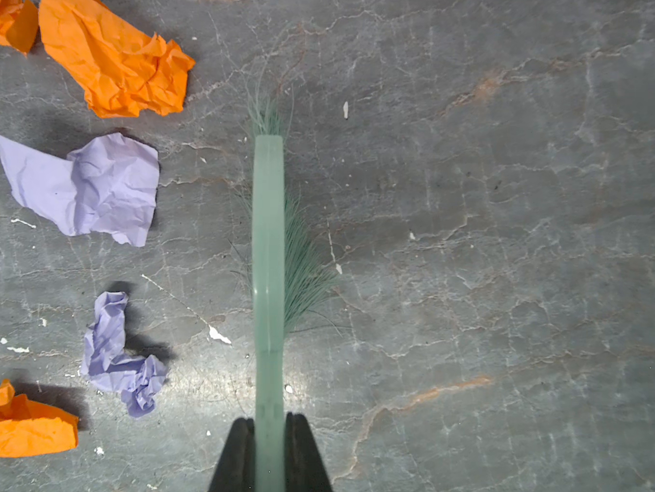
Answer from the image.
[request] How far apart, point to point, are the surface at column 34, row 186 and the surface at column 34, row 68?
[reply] 0.074 m.
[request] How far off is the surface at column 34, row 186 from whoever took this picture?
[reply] 0.146 m.
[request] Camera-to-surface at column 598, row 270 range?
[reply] 0.236 m.
